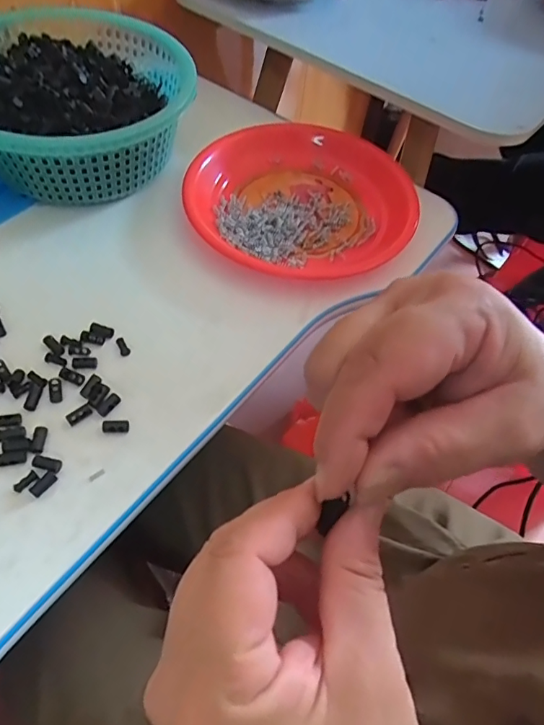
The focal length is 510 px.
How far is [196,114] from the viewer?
27.26 inches

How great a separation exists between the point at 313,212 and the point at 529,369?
402 millimetres

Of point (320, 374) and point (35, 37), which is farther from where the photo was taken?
point (35, 37)

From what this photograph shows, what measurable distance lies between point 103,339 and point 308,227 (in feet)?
0.762

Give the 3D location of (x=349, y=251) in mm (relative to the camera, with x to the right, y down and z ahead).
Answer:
(77, -111, 503)

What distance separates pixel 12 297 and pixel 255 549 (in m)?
0.389

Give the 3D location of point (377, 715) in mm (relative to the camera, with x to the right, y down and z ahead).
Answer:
(28, 95, 136)

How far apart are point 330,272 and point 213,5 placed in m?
0.501

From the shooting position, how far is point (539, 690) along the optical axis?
212 millimetres

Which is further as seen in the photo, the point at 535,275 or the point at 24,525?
the point at 535,275

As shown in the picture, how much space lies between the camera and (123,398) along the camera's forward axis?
0.387m

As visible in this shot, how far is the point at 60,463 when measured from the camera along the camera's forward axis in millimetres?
355

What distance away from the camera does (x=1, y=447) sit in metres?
0.357

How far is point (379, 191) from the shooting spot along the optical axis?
0.567m

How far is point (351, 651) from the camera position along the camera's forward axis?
0.143 meters

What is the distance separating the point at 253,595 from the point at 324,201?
0.475 meters

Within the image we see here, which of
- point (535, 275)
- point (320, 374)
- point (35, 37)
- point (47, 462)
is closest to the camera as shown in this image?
point (320, 374)

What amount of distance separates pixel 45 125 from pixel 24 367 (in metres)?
0.233

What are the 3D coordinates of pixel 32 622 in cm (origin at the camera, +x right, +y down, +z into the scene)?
(-14.5, 15.8, 30.7)

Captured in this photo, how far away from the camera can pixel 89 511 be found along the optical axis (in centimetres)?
34.3

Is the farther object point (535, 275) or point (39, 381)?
point (535, 275)

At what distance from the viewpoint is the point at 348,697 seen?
13.6cm

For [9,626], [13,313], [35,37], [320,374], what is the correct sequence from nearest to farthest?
[320,374]
[9,626]
[13,313]
[35,37]
